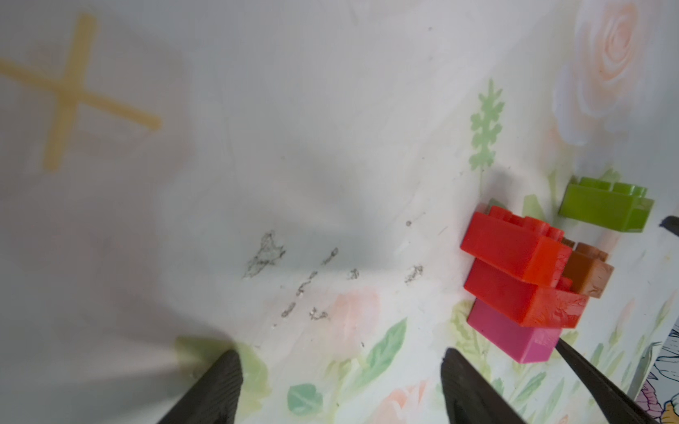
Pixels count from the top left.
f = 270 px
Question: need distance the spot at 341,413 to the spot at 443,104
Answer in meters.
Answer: Looks like 0.138 meters.

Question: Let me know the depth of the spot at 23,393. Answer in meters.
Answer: I'd say 0.072 meters.

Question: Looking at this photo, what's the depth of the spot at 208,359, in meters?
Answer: 0.093 meters.

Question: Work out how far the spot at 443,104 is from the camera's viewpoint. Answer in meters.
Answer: Around 0.109 meters.

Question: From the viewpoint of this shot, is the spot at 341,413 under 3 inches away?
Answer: no

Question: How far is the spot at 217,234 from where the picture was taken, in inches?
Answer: The camera is 3.3 inches from the spot at 217,234.

